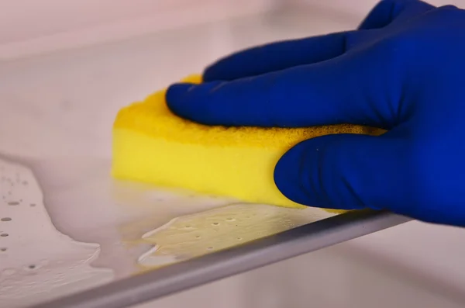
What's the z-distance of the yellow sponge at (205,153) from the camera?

29.5cm

